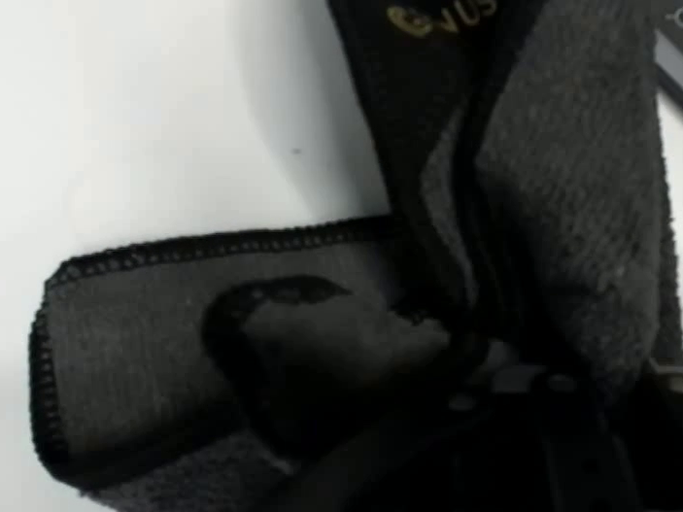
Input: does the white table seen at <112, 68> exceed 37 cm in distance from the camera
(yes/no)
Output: No
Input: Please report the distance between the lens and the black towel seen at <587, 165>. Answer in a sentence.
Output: From the look of it, the black towel seen at <587, 165> is 11.9 cm from the camera.
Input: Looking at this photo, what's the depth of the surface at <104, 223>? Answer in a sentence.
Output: Seen from the camera, the surface at <104, 223> lies at a depth of 18.8 cm.
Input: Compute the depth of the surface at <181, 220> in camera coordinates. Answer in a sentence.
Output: The camera sees the surface at <181, 220> at a depth of 18.7 cm.
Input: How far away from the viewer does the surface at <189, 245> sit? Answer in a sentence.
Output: In this image, the depth of the surface at <189, 245> is roughly 18.0 cm.
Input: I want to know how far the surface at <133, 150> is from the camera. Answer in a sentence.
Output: The distance between the lens and the surface at <133, 150> is 19.0 cm.
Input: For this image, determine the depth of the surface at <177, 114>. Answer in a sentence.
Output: The distance between the camera and the surface at <177, 114> comes out to 19.0 cm.
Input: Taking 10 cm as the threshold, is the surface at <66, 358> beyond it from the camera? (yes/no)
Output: Yes
